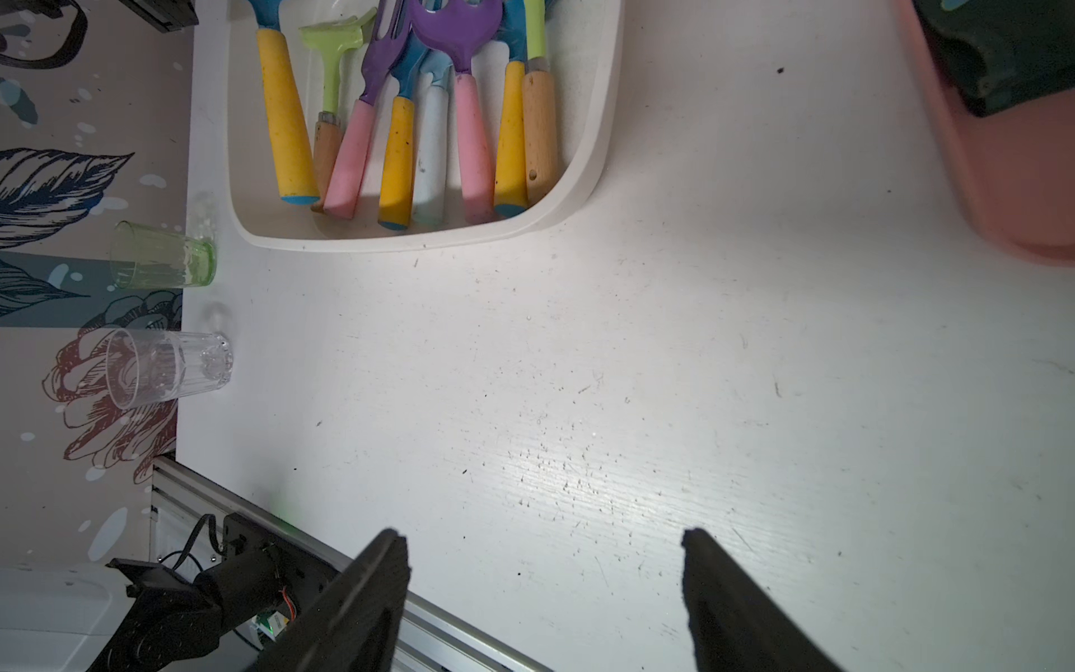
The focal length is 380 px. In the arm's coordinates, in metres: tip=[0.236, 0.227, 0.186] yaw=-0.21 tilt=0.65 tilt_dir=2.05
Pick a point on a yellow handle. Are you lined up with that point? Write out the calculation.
Yellow handle: pixel (293, 157)
Spot straight below the gripper: (654, 418)
Offset right in the image ≈ -0.224 m
Offset up in the image ≈ 0.165 m
Image right, in the arm's axes = (cos(yaw), sin(yaw)) = (cos(-0.21), sin(-0.21)) = (0.978, -0.208)
Image up, in the arm's axes = (-sin(yaw), cos(yaw)) = (0.208, 0.978)
Move = offset right × image right + offset up × image up = -0.224 × (0.978, -0.208) + 0.165 × (0.208, 0.978) = (-0.185, 0.208) m
New position = tip + move = (0.236, 0.227) + (-0.185, 0.208) = (0.051, 0.435) m
Length of the move = √((-0.185)² + 0.208²) = 0.278 m
Lined up (within 0.02 m)? 0.278 ≥ 0.02, so no
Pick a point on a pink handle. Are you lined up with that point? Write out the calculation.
Pink handle: pixel (345, 185)
Spot straight below the gripper: (654, 418)
Offset right in the image ≈ -0.275 m
Offset up in the image ≈ 0.183 m
Image right, in the arm's axes = (cos(yaw), sin(yaw)) = (cos(-0.21), sin(-0.21)) = (0.978, -0.208)
Image up, in the arm's axes = (-sin(yaw), cos(yaw)) = (0.208, 0.978)
Move = offset right × image right + offset up × image up = -0.275 × (0.978, -0.208) + 0.183 × (0.208, 0.978) = (-0.231, 0.236) m
New position = tip + move = (0.236, 0.227) + (-0.231, 0.236) = (0.005, 0.463) m
Length of the move = √((-0.231)² + 0.236²) = 0.330 m
Lined up (within 0.02 m)? 0.330 ≥ 0.02, so no
